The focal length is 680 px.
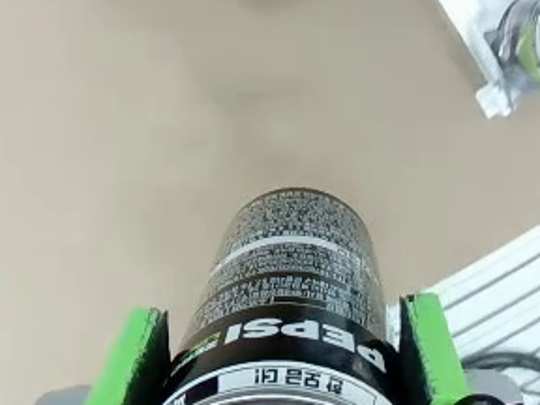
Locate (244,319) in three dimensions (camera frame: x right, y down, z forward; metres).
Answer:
(-0.005, 0.023, 0.133)

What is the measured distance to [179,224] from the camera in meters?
0.50

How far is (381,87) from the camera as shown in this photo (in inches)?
18.06

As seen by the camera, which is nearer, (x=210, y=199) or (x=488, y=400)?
(x=488, y=400)

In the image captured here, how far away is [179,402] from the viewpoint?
113 millimetres

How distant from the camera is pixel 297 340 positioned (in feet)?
0.40

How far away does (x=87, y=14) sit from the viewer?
47.2 centimetres

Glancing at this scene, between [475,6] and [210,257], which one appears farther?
[210,257]

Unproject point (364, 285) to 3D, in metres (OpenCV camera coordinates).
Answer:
(0.023, 0.020, 0.161)

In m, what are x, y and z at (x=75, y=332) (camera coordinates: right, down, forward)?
(-0.155, 0.109, 0.533)

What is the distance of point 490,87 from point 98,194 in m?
0.29

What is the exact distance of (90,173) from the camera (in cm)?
50.0

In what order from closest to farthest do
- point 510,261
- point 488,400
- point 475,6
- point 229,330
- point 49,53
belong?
point 488,400 < point 229,330 < point 475,6 < point 49,53 < point 510,261

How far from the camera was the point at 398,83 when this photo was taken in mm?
457

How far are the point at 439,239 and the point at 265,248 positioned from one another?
33.0 centimetres

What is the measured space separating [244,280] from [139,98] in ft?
1.15

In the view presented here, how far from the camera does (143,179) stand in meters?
0.49

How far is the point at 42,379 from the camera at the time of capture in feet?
1.80

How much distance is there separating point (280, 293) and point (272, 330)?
17 mm

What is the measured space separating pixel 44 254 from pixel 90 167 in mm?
84

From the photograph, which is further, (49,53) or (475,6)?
(49,53)

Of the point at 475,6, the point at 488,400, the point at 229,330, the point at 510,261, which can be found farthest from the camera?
the point at 510,261

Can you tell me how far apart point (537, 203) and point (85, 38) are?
0.35 metres
